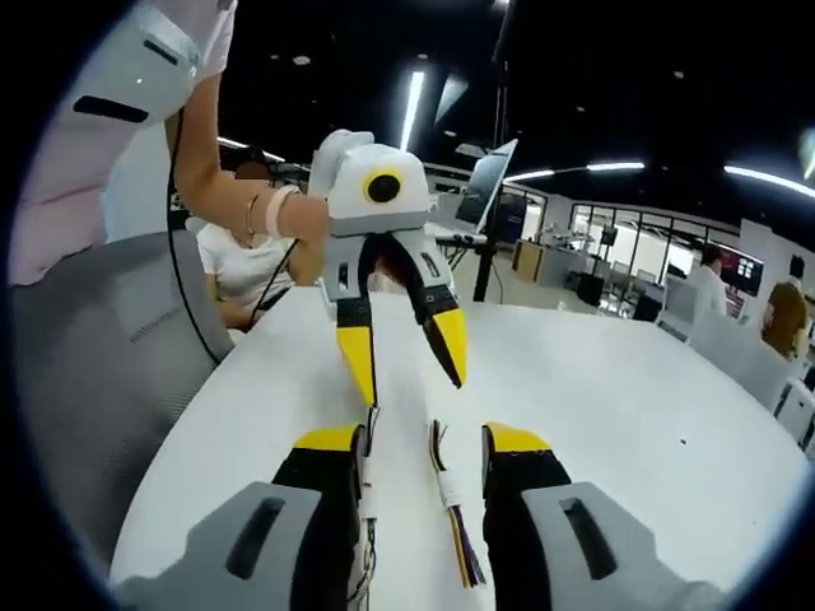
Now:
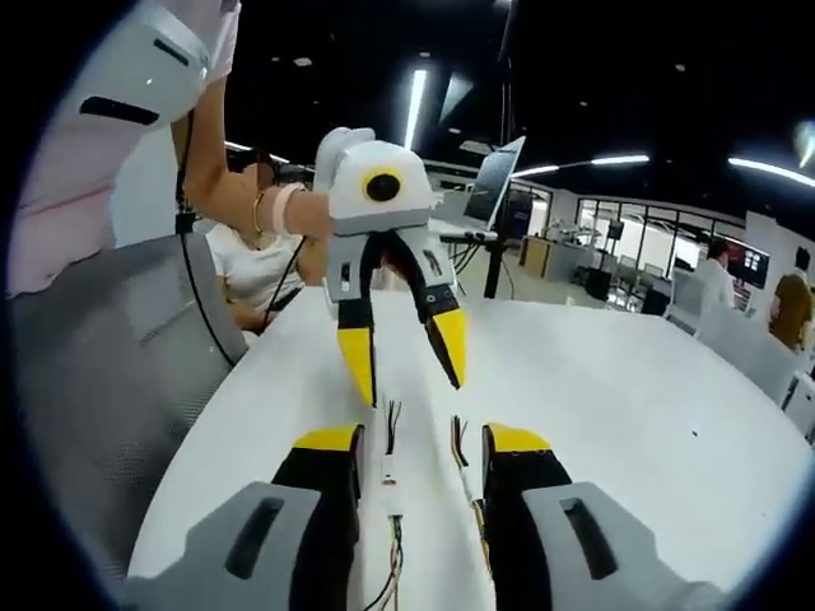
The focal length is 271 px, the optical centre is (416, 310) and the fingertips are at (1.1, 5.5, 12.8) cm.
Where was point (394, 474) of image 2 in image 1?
[370, 476]
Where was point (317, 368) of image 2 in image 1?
[315, 367]
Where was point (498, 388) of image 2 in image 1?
[489, 392]
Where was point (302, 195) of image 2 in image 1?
[296, 198]
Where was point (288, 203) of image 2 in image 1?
[282, 206]
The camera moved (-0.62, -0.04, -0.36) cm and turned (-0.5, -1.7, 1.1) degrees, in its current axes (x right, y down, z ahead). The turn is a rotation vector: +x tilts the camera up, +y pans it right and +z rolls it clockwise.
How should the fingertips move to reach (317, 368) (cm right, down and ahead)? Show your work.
Match in image 1: (315, 367)
Lens distortion: small
Corrected for the turn = (315, 367) rotated by (0.5, 1.7, -1.1) degrees = (325, 366)
Disparity in x = 325 − 317 = 8 px, too small to triangulate
Estimated depth ≈ 29.9 cm
Right of the camera ≈ -11.7 cm
Down from the camera ≈ 6.8 cm
Offset = (right, down, depth) − fingertips = (-11.7, 6.8, 29.9) − (1.1, 5.5, 12.8) = (-12.8, 1.3, 17.1) cm
Between the fingers? no
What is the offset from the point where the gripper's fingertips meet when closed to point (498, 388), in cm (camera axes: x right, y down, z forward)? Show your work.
Match in image 1: (489, 392)
Lens distortion: small
Corrected for the turn = (489, 392) rotated by (0.5, 1.7, -1.1) degrees = (499, 389)
Disparity in x = 499 − 498 = 1 px, too small to triangulate
Estimated depth ≈ 30.1 cm
Right of the camera ≈ 9.7 cm
Down from the camera ≈ 9.3 cm
Offset = (right, down, depth) − fingertips = (9.7, 9.3, 30.1) − (1.1, 5.5, 12.8) = (8.6, 3.8, 17.3) cm
Between the fingers? no
